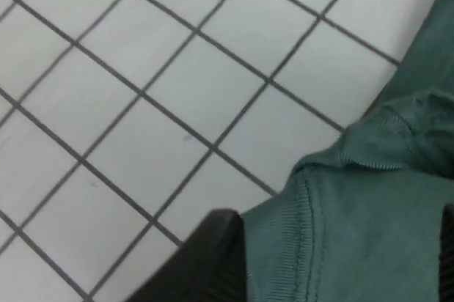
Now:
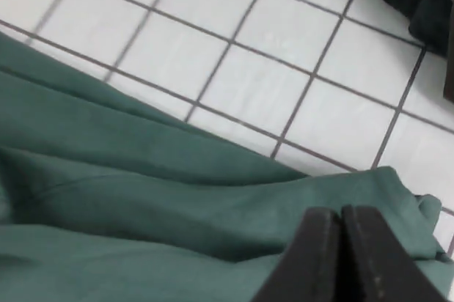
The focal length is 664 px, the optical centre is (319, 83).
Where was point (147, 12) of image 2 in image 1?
out of view
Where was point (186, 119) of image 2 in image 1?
out of view
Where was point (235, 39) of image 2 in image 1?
out of view
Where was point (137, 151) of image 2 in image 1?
out of view
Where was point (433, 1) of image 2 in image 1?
out of view
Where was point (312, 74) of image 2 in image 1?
out of view
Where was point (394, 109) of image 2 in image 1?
out of view
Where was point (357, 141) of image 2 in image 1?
out of view
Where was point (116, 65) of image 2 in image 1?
out of view
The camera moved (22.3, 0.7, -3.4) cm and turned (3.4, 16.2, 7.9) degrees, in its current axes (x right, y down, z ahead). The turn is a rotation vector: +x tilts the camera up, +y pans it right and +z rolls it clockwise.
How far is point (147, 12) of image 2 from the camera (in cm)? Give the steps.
In image 1: out of view, so can't triangulate
Depth: about 35.6 cm
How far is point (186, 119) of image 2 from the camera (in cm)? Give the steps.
In image 1: out of view, so can't triangulate
Depth: about 32.8 cm
